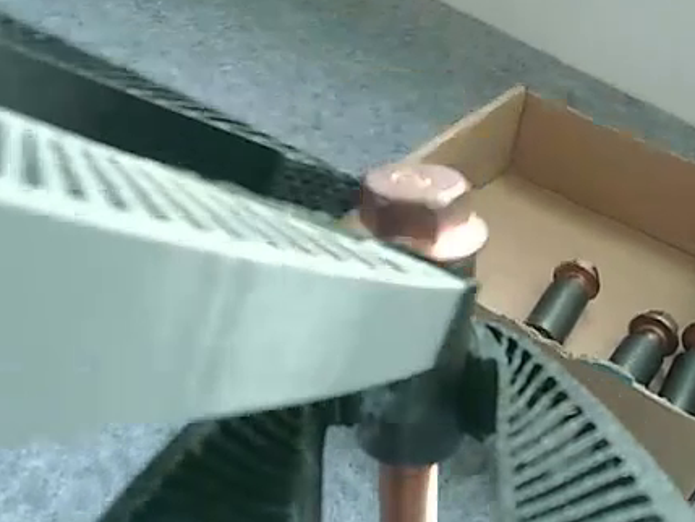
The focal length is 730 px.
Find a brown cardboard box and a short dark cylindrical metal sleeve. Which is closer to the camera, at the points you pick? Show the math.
Brown cardboard box: at (684, 239), depth ≈ 35.7 cm
Short dark cylindrical metal sleeve: at (572, 287), depth ≈ 30.2 cm
Comparison: 30.2 < 35.7
Answer: short dark cylindrical metal sleeve
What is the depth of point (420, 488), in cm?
11.6
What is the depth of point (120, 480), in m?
0.220
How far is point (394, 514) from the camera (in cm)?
11.9
